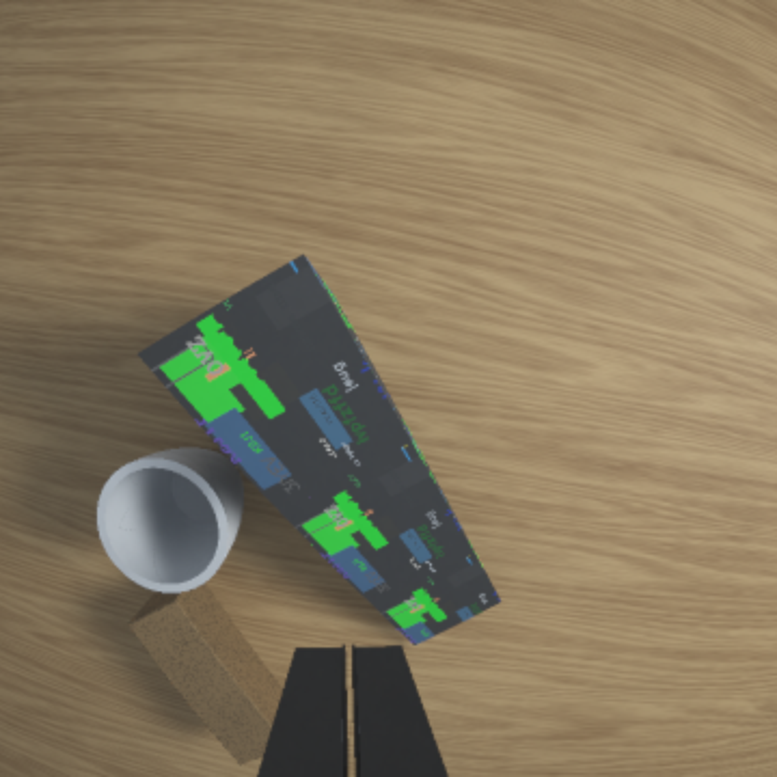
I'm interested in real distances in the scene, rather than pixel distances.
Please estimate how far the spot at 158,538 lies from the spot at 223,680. 7 cm.
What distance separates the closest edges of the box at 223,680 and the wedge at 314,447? 7 cm.
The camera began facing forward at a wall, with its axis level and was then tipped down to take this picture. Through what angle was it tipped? 85°.
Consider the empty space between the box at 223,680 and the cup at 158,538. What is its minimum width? 2 cm.
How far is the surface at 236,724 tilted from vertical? 90°.
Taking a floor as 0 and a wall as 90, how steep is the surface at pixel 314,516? 36°.
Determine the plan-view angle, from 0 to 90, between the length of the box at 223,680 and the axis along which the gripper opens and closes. 60°.
